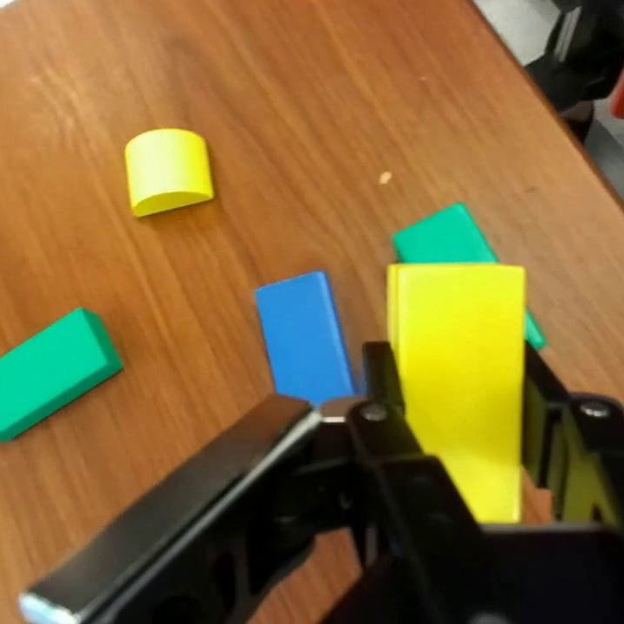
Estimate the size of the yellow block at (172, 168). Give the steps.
Actual span ≈ 3.5 cm
Edges: (127, 176), (208, 163)
Span in the image = √((208 - 127)² + (176 - 163)²) = 82 px
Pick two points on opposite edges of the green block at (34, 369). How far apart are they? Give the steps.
Actual span ≈ 3.0 cm
Edges: (19, 346), (59, 408)
Span in the image = √((59 - 19)² + (408 - 346)²) = 74 px
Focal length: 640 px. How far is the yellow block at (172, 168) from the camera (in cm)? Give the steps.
Depth = focal length · actual span / span in the image = 640 · 3.5 / 82 = 27.3 cm
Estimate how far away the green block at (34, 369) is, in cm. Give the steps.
Depth = focal length · actual span / span in the image = 640 · 3.0 / 74 = 25.9 cm
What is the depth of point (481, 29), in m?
0.284
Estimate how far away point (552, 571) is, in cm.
8.9
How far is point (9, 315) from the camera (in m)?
0.290
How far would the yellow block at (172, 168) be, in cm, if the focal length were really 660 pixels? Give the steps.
Depth = focal length · actual span / span in the image = 660 · 3.5 / 82 = 28.2 cm
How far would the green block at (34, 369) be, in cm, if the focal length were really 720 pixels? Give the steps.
Depth = focal length · actual span / span in the image = 720 · 3.0 / 74 = 29.2 cm
